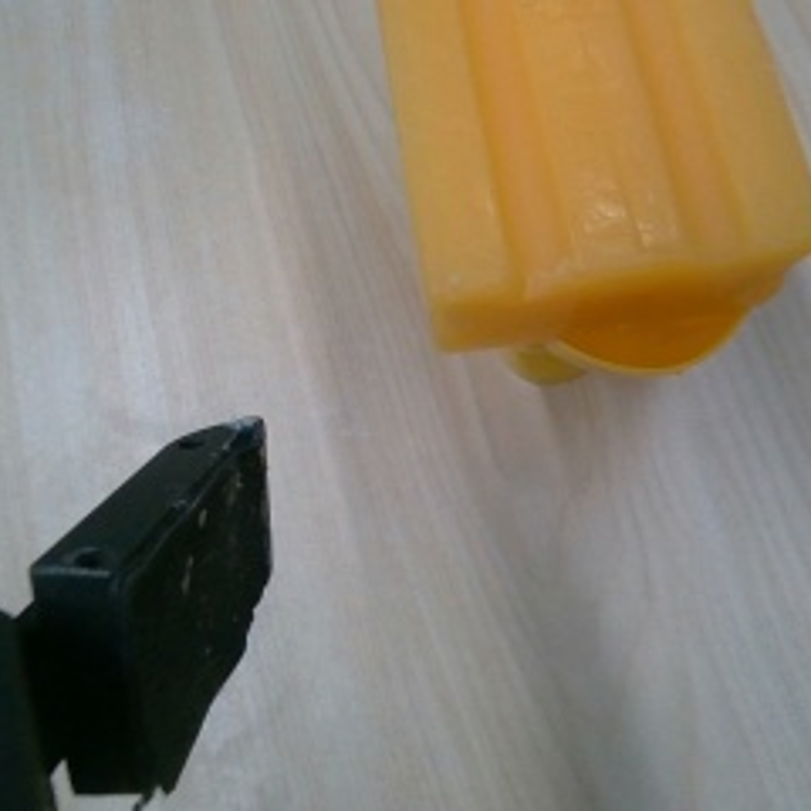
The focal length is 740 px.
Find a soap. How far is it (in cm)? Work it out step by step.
Pixel: (613, 204)
Opposite edges: (410, 191), (808, 177)
Apparent size = sqrt((808 - 410)^2 + (191 - 177)^2) = 398 px
True size ≈ 7.1 cm
Distance from the camera = focal length * true size / apparent size = 740 * 7.1 / 398 = 13.2 cm
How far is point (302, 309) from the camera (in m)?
0.216
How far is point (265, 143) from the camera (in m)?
0.232
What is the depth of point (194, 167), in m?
0.230
